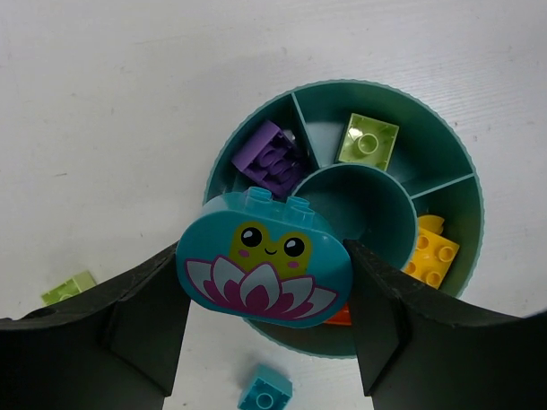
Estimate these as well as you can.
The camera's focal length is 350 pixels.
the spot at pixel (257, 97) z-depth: 27.5 centimetres
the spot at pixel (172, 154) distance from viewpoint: 28.2 centimetres
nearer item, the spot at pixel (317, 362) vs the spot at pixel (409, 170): the spot at pixel (409, 170)
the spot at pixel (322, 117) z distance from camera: 24.4 centimetres
